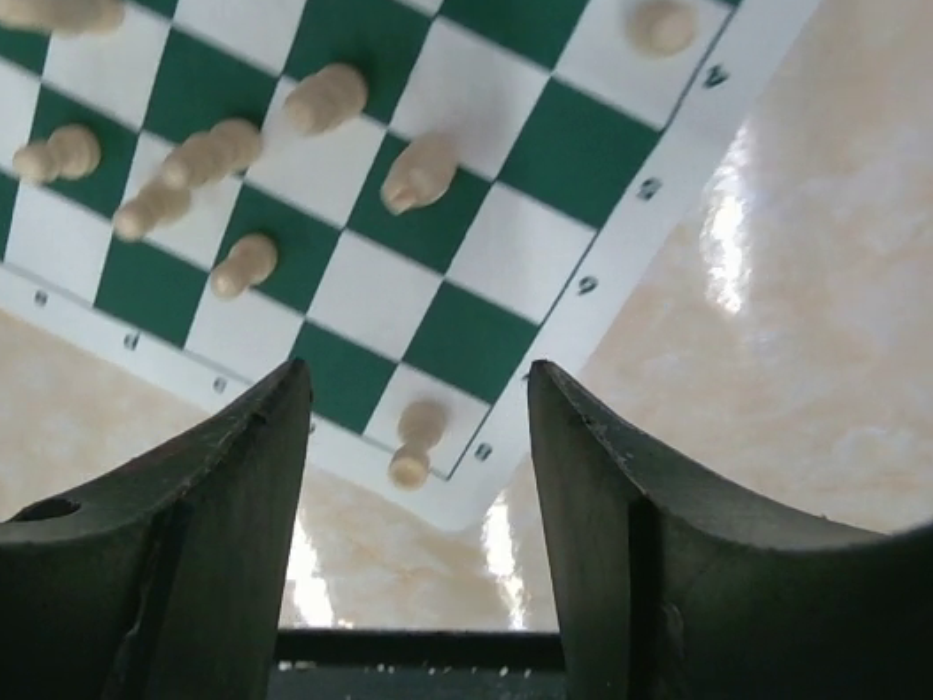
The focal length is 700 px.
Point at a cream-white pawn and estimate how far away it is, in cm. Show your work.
Pixel: (69, 155)
Opposite edges: (22, 177), (96, 140)
Span in the image = √((96 − 22)² + (177 − 140)²) = 83 px
Real span ≈ 2.7 cm
Distance = focal length × real span ÷ span in the image = 700 × 2.7 ÷ 83 = 22.8 cm
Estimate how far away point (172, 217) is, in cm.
23.1
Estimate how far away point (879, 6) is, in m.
0.186
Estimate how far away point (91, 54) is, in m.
0.221
